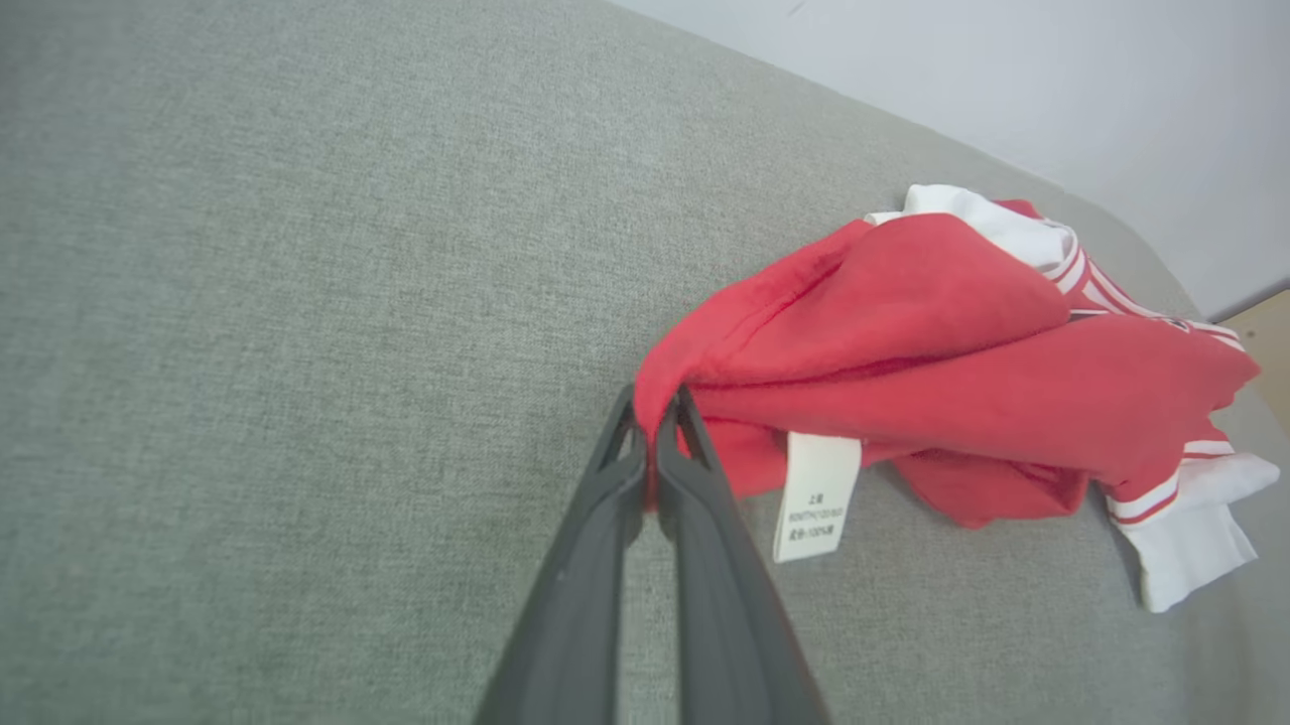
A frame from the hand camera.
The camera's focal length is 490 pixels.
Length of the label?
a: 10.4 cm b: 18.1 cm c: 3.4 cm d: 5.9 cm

c

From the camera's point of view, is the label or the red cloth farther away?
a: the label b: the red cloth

b

